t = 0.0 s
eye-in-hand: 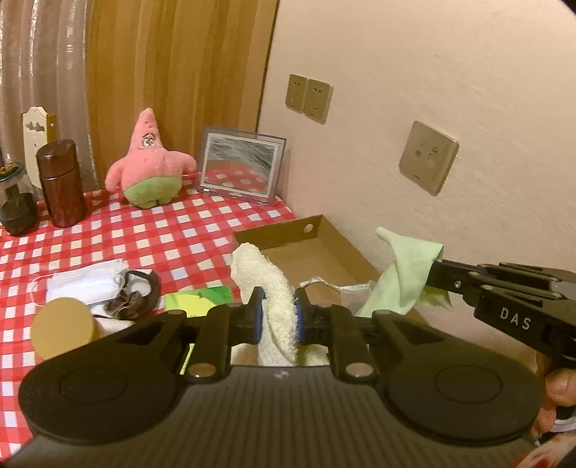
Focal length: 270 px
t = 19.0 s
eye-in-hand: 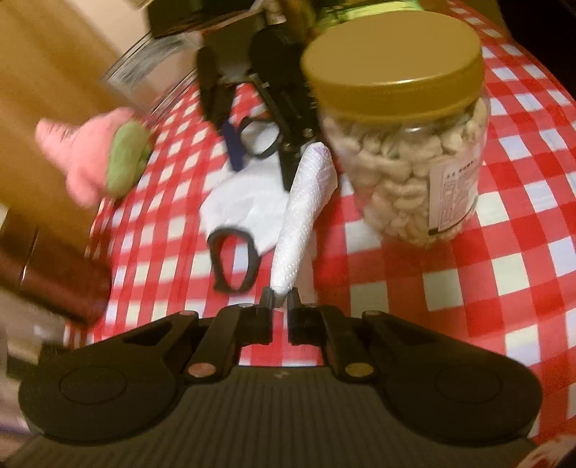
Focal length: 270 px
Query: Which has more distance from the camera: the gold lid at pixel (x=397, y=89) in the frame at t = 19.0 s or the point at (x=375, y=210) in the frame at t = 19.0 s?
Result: The point at (x=375, y=210) in the frame at t = 19.0 s.
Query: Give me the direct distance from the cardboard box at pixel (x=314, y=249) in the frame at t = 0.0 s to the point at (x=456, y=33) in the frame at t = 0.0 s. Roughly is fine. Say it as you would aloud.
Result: Fifty centimetres.
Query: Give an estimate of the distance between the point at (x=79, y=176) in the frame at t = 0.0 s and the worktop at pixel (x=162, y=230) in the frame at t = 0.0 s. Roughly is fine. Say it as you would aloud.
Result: Twenty-six centimetres.
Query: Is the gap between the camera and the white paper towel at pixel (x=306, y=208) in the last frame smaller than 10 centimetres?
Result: No.
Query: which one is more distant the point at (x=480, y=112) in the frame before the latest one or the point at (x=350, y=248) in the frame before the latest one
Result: The point at (x=350, y=248) in the frame before the latest one.
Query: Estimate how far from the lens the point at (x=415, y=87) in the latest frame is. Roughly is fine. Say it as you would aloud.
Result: Eight centimetres.
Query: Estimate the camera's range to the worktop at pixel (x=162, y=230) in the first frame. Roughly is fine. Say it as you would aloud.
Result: Fifty-six centimetres.
